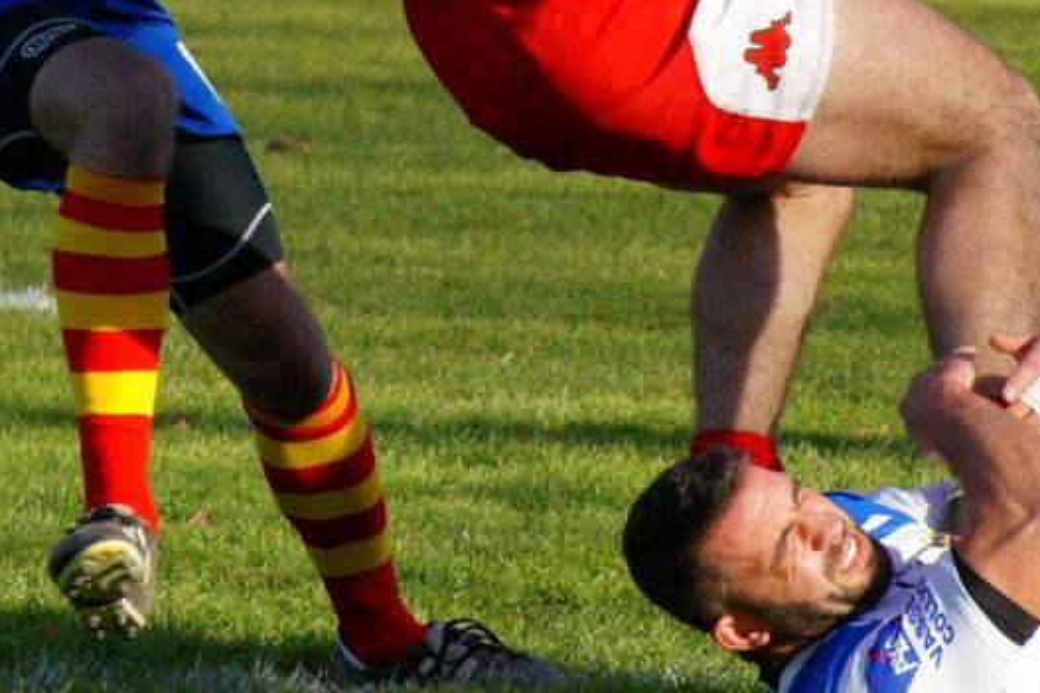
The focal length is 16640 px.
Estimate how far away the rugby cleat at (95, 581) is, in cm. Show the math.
Opposite edges: (103, 506), (104, 639)
Actual size ≈ 13.6 cm
Apparent size = √((104 − 103)² + (639 − 506)²) = 133 px
Distance from the camera = focal length × actual size ÷ apparent size = 16640 × 13.6 ÷ 133 = 1701.5 cm
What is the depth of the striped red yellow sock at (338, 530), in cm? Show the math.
Opposite edges: (306, 416), (386, 662)
Actual size ≈ 27.3 cm
Apparent size = √((386 − 306)² + (662 − 416)²) = 259 px
Distance from the camera = focal length × actual size ÷ apparent size = 16640 × 27.3 ÷ 259 = 1753.9 cm
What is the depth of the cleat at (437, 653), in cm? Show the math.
Opposite edges: (337, 668), (560, 668)
Actual size ≈ 23.6 cm
Apparent size = 560 − 337 = 223 px
Distance from the camera = focal length × actual size ÷ apparent size = 16640 × 23.6 ÷ 223 = 1761.0 cm
